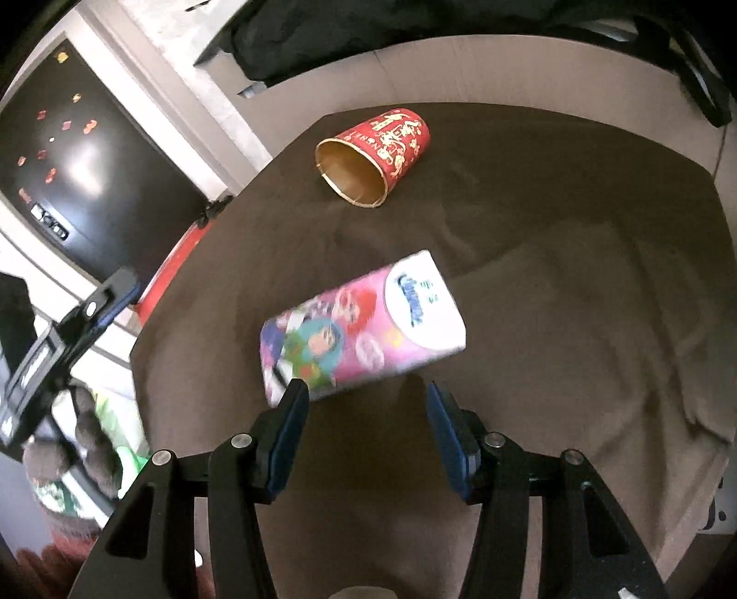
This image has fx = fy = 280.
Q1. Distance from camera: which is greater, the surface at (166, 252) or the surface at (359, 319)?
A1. the surface at (166, 252)

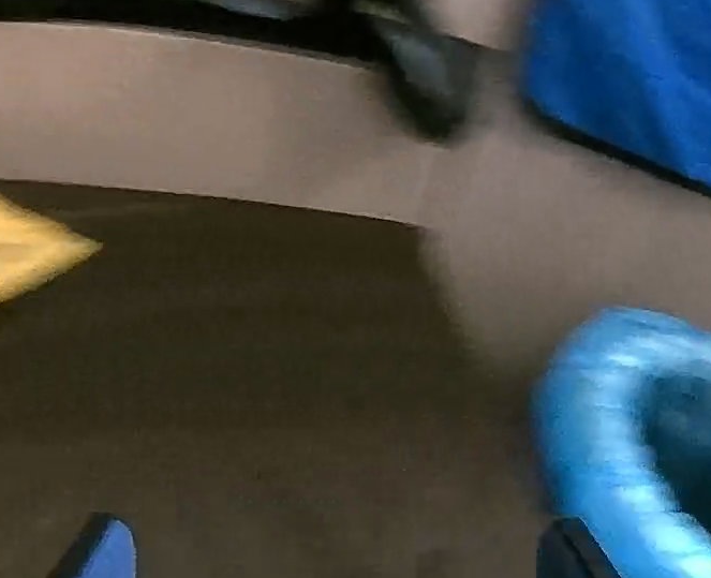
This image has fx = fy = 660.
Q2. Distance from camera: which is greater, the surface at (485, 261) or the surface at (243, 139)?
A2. the surface at (485, 261)

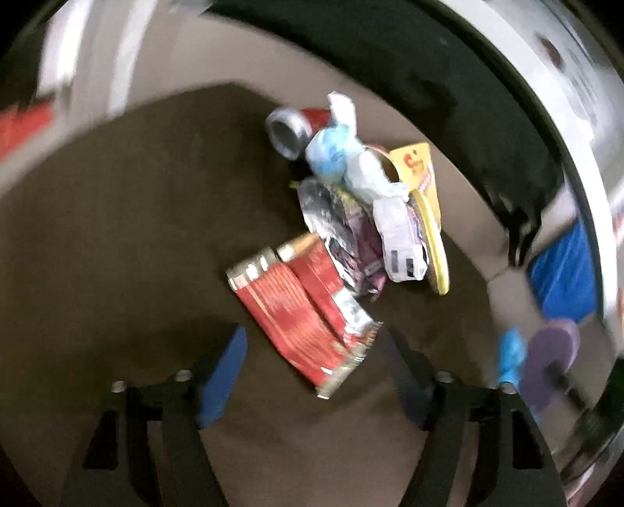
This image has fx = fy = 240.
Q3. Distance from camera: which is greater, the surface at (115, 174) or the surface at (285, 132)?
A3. the surface at (285, 132)

